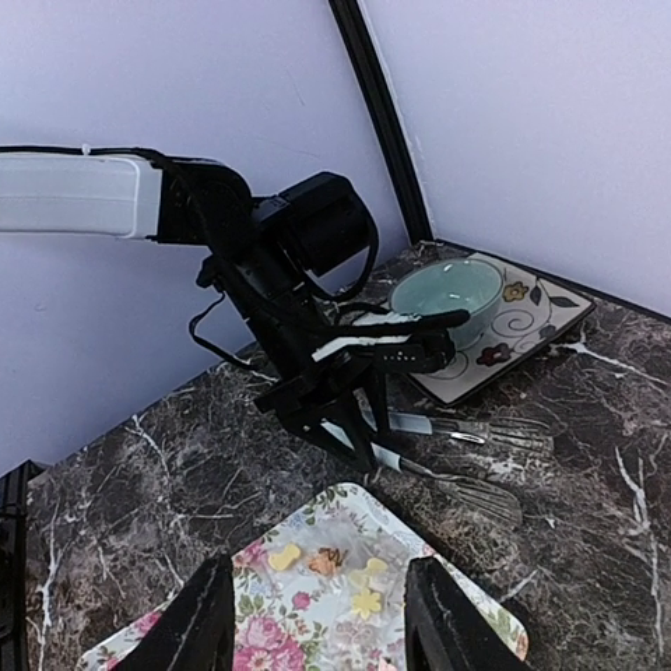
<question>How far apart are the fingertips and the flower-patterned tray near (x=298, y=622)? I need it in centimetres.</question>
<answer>25.9</answer>
